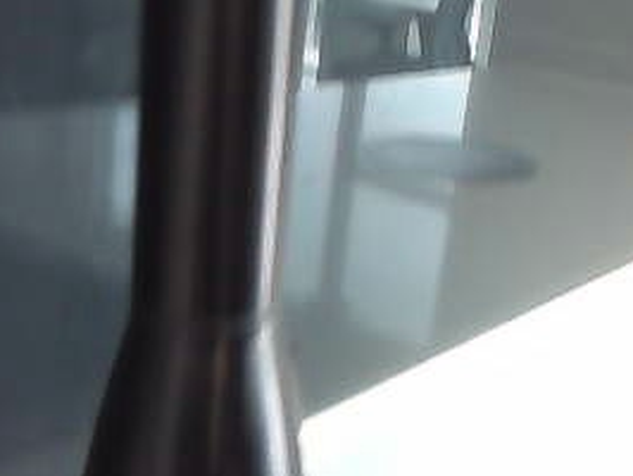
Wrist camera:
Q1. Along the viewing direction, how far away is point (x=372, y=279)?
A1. 36.3 centimetres

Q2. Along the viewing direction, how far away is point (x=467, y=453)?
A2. 40.9 centimetres

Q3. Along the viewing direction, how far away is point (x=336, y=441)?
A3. 34.4 centimetres

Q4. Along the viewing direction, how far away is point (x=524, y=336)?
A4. 42.8 centimetres

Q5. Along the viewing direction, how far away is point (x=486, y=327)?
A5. 43.1 centimetres

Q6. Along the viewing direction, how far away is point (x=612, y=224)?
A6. 50.5 centimetres

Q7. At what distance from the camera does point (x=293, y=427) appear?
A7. 18.8 centimetres

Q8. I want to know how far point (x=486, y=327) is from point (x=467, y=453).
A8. 5.2 centimetres

